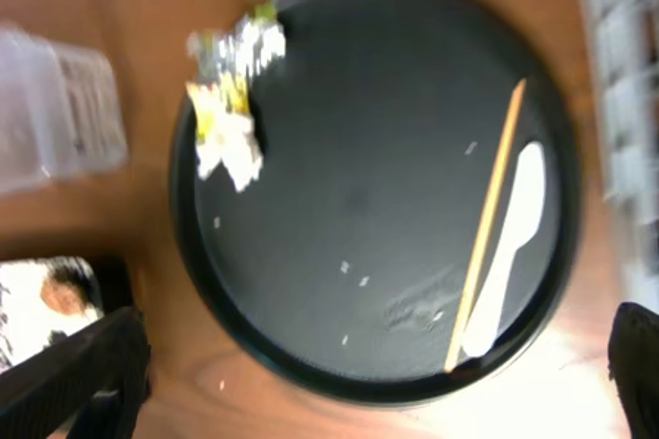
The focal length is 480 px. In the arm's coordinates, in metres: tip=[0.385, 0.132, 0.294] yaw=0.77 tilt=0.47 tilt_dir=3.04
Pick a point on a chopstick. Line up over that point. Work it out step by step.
Chopstick: at (499, 168)
Going straight down, the gripper lands at: (496, 190)
Gap right in the picture ≈ 0.002 m
Gap up in the picture ≈ 0.016 m
Picture right, in the arm's axes = (cos(yaw), sin(yaw)) = (cos(0.77), sin(0.77)) = (0.718, 0.696)
Picture up, in the arm's axes = (-sin(yaw), cos(yaw)) = (-0.696, 0.718)
Move = gap right × picture right + gap up × picture up = 0.002 × (0.718, 0.696) + 0.016 × (-0.696, 0.718) = (-0.010, 0.013) m
Goal = tip + move = (0.385, 0.132) + (-0.010, 0.013) = (0.375, 0.145) m
Length of the move = √((-0.010)² + 0.013²) = 0.016 m
Lined up before moving (within 0.02 m)? 0.016 < 0.02, so yes
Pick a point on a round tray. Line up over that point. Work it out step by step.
Round tray: at (326, 254)
Going straight down, the gripper lands at: (496, 190)
Gap right in the picture ≈ -0.146 m
Gap up in the picture ≈ -0.064 m
Picture right, in the arm's axes = (cos(yaw), sin(yaw)) = (cos(0.77), sin(0.77)) = (0.718, 0.696)
Picture up, in the arm's axes = (-sin(yaw), cos(yaw)) = (-0.696, 0.718)
Move = gap right × picture right + gap up × picture up = -0.146 × (0.718, 0.696) + (-0.064) × (-0.696, 0.718) = (-0.060, -0.148) m
Goal = tip + move = (0.385, 0.132) + (-0.060, -0.148) = (0.325, -0.016) m
Length of the move = √((-0.060)² + (-0.148)²) = 0.160 m
Lined up before moving (within 0.02 m)? 0.160 ≥ 0.02, so no
